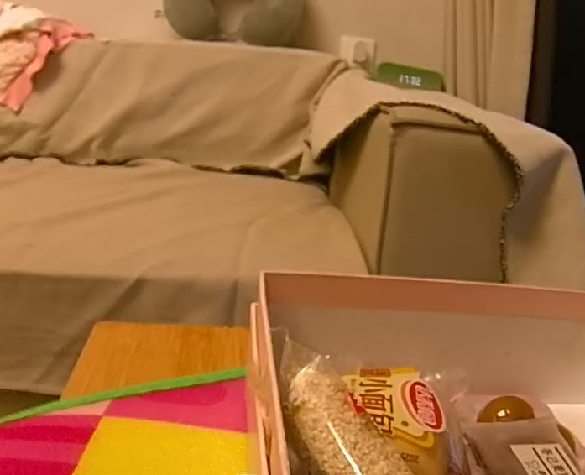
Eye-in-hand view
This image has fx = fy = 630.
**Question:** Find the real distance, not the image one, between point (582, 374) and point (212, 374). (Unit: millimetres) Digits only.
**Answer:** 202

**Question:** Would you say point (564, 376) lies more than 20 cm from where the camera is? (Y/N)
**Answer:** Y.

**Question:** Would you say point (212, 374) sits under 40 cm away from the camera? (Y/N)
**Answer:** Y.

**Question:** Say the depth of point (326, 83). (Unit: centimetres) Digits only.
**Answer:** 131.4

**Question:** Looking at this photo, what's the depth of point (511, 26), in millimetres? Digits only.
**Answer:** 1082

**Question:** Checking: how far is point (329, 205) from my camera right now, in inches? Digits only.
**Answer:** 42.5

